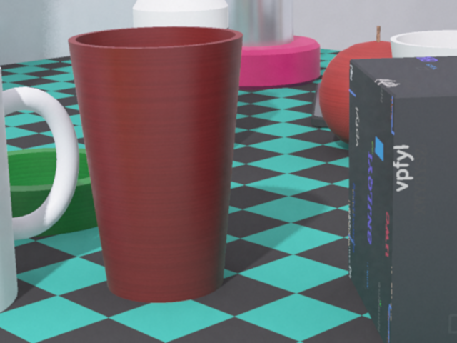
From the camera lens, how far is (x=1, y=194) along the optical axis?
17.36 inches

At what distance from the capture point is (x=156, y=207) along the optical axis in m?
0.436

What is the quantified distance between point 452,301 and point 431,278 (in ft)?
0.040

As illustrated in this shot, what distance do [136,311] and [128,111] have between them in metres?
0.083

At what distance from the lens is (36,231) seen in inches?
18.90

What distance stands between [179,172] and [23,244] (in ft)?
0.439

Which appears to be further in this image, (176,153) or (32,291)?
(32,291)

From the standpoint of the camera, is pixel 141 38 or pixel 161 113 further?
pixel 141 38

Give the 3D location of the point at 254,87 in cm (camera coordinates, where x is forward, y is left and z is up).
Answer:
(94.1, -2.3, 7.3)

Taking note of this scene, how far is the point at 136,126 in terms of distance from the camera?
16.74 inches

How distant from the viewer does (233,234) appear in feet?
1.775

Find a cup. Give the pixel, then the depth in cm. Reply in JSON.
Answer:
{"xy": [160, 153], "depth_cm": 42.8}

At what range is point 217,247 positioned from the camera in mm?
457

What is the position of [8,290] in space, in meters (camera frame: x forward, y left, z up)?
(0.451, 0.092, -0.050)

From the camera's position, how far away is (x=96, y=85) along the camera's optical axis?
427mm

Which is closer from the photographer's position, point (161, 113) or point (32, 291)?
point (161, 113)

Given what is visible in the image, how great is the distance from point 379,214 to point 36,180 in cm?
27.9

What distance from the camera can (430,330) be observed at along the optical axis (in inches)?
15.37
